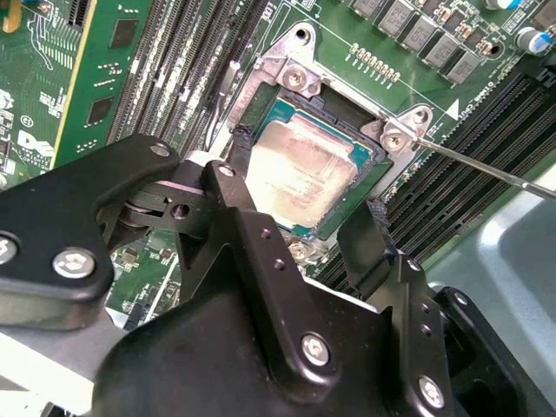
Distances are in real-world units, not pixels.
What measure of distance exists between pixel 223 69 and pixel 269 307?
96 mm

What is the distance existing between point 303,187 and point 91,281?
102 mm

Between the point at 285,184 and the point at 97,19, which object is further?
the point at 285,184

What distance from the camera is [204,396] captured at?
53 millimetres

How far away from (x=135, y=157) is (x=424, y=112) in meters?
0.108

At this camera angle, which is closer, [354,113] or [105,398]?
[105,398]

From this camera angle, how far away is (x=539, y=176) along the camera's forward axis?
0.151 m

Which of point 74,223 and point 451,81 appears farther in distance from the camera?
point 451,81

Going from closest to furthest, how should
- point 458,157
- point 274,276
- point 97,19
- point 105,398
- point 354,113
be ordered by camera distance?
point 105,398
point 274,276
point 97,19
point 458,157
point 354,113

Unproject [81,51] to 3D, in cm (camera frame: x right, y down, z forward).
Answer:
(-5.5, -4.4, 9.7)

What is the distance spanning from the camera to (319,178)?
146mm

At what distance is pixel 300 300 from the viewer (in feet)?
0.232

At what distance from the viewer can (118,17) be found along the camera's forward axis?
102 millimetres

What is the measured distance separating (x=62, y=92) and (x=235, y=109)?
70 millimetres

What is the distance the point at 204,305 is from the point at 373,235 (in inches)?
3.12

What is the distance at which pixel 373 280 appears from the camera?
116mm

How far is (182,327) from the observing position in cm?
6.0

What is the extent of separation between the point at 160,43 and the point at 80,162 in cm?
6.4

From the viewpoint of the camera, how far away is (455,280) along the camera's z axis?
6.53 inches

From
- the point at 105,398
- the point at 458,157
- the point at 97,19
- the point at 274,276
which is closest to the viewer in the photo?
the point at 105,398

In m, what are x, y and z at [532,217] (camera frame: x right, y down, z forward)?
(0.113, 0.005, 0.150)

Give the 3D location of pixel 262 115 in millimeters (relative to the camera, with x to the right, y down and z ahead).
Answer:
(-5, -36, 137)

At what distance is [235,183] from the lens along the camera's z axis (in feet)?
0.345
